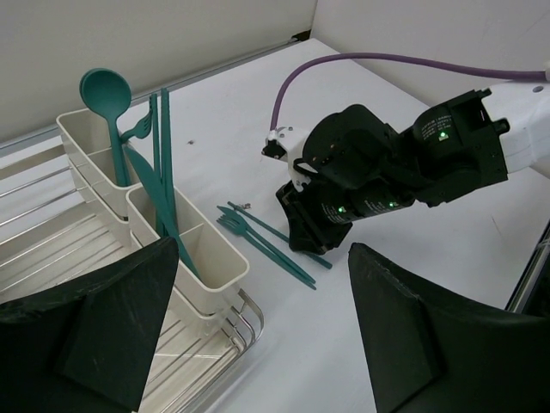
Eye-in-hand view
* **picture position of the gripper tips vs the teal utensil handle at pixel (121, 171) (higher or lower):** lower
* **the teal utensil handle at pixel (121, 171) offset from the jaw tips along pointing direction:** 16.2 centimetres
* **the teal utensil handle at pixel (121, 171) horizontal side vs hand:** left
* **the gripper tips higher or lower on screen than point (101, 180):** lower
